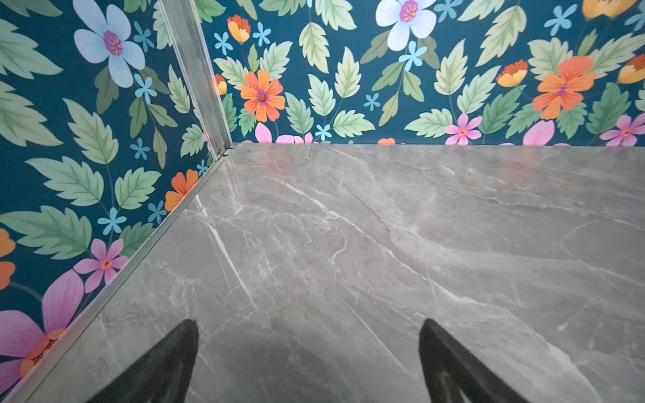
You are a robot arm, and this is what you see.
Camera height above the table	8 in.
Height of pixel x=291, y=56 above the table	5 in.
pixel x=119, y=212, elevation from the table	1 in.
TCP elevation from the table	4 in.
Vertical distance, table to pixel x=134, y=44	7 in.
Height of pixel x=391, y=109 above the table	2 in.
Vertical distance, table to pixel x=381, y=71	4 in.
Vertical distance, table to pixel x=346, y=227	0 in.
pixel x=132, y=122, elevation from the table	4 in.
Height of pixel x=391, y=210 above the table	0 in.
